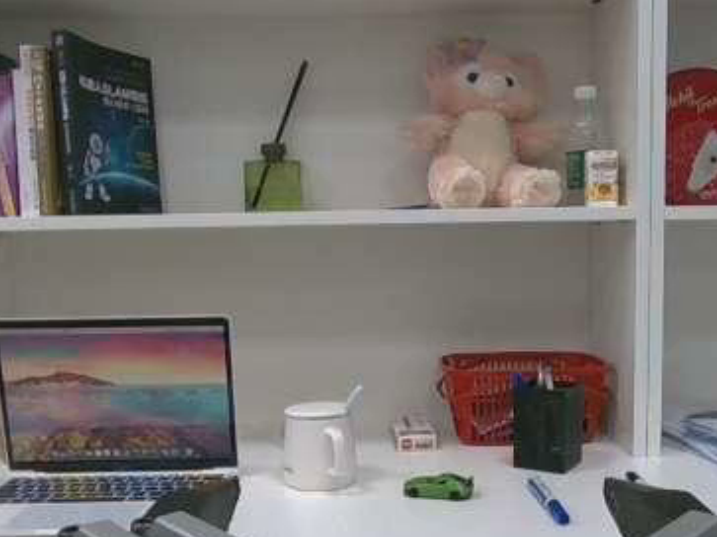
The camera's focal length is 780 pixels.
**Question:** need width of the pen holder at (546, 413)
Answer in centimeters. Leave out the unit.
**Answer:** 8.9

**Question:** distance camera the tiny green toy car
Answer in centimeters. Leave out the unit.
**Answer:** 91.1

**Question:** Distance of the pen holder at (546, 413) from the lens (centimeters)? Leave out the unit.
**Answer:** 99.8

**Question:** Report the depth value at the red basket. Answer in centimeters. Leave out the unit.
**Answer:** 112.3

